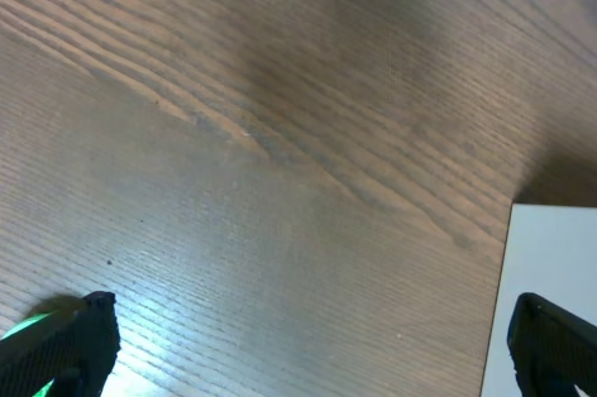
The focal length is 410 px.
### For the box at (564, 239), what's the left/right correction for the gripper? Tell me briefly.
Close to 175mm right.

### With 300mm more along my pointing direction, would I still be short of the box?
nope

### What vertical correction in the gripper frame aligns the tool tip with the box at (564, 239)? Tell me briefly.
Move 93mm down.

